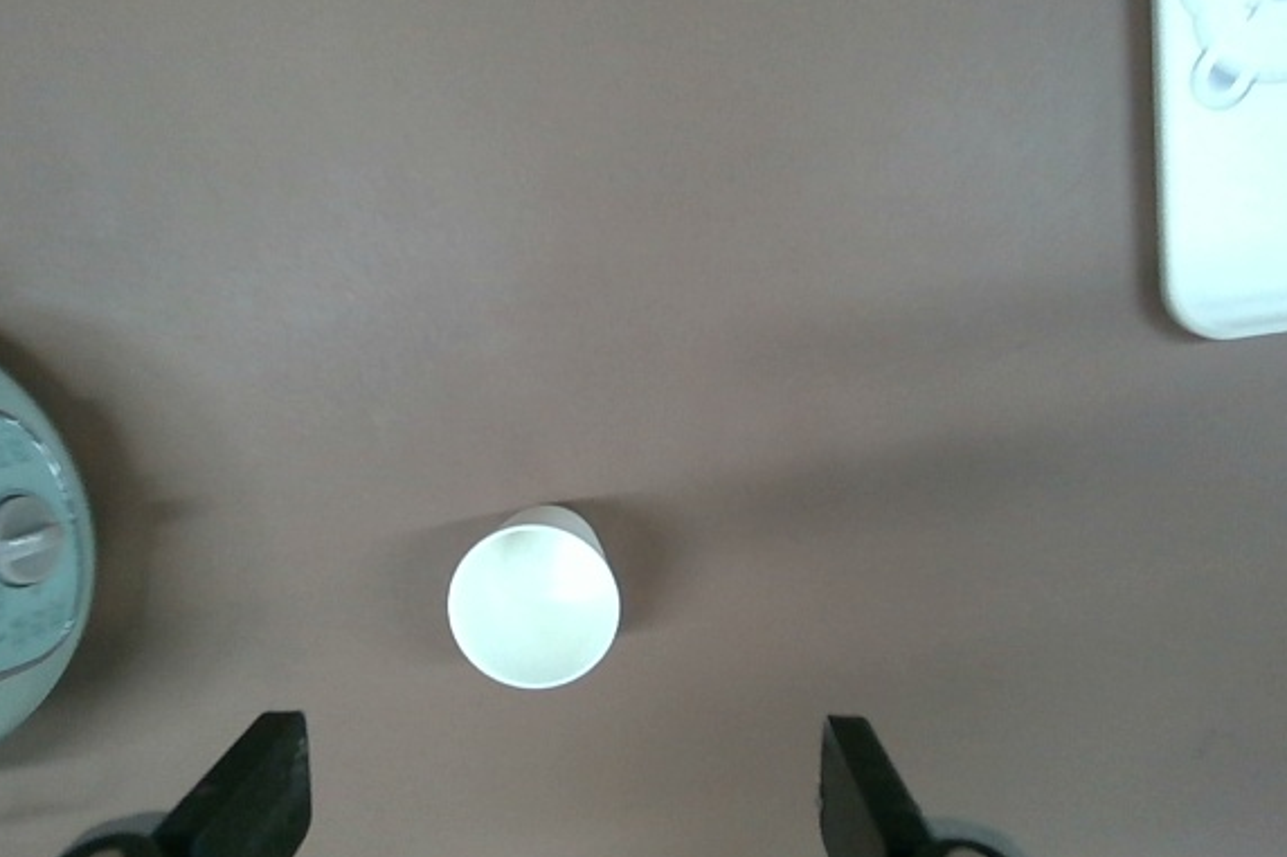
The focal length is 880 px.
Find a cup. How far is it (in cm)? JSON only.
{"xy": [534, 608], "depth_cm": 39.6}
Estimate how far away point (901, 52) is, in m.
0.436
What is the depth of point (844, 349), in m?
0.458
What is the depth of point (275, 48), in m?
0.431
